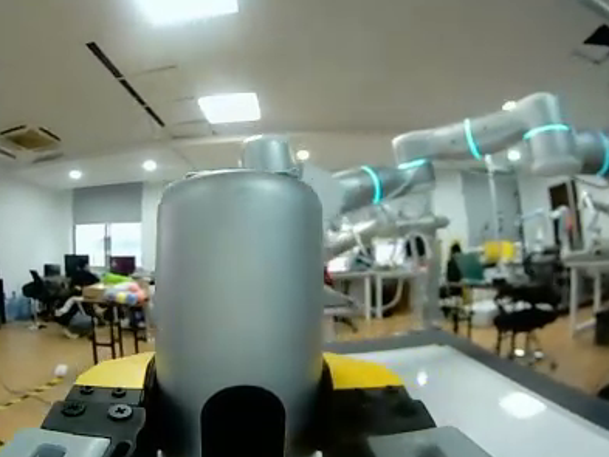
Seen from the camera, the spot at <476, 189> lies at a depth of 4.8 m.
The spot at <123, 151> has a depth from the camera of 3.9 m.
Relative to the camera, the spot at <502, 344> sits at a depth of 2.4 m.
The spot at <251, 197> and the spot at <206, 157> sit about 4.7 m from each other.
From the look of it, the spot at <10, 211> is 3.5 m from the camera.
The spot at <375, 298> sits 4.6 m from the camera.
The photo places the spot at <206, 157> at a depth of 4.4 m.
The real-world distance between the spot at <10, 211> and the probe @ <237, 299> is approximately 5.6 m.
